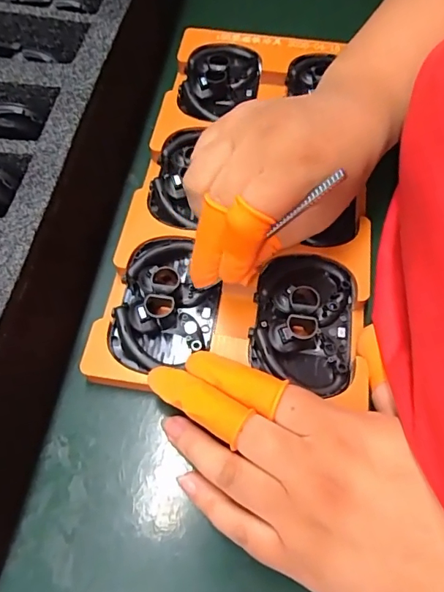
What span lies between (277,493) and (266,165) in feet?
0.49

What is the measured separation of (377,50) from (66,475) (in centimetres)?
29.9

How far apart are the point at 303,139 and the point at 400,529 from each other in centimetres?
17.7

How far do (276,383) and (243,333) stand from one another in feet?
0.16

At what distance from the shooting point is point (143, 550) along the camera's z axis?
228 mm

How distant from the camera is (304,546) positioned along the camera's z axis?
20.5 cm

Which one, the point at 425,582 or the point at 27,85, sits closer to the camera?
the point at 425,582

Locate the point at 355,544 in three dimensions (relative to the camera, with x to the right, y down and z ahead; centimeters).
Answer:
(5.6, 10.5, 19.9)

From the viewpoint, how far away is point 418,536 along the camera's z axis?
0.632 ft

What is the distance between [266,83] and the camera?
38.0 cm

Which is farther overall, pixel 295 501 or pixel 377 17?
pixel 377 17

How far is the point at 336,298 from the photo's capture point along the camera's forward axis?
11.08 inches

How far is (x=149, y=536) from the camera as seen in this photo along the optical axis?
230 millimetres

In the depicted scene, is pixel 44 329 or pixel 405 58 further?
pixel 405 58

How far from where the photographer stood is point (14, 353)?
20.6 cm

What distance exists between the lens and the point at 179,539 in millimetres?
230

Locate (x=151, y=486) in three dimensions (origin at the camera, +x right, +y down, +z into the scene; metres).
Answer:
(-0.036, 0.097, 0.241)

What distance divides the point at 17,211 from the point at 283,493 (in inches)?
7.02

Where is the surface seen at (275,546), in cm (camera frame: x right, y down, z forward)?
(2.4, 11.1, 20.9)

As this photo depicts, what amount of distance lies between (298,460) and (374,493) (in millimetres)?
34

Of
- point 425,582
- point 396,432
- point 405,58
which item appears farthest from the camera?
point 405,58

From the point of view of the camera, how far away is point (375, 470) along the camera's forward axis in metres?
0.20

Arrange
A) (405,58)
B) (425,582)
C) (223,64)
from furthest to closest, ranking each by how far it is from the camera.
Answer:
(223,64), (405,58), (425,582)
